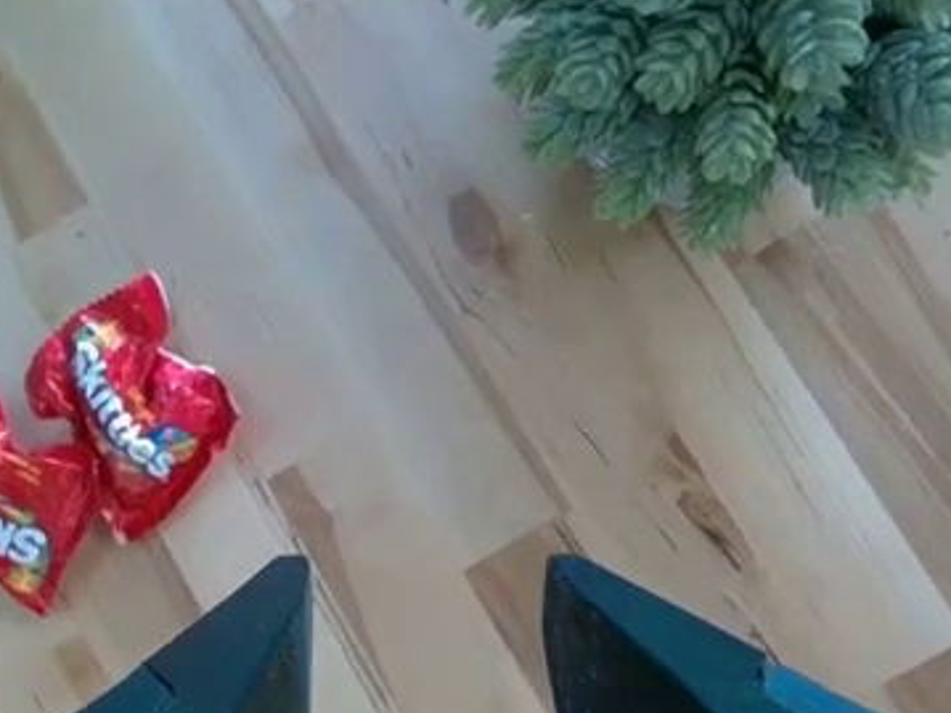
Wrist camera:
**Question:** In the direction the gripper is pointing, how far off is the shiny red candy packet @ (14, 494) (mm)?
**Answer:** Approx. 178 millimeters.

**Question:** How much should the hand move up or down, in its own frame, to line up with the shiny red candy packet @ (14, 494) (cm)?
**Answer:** Down: 6.7 centimeters.

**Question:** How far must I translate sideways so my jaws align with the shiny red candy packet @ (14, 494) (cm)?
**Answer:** Left: 13.2 centimeters.

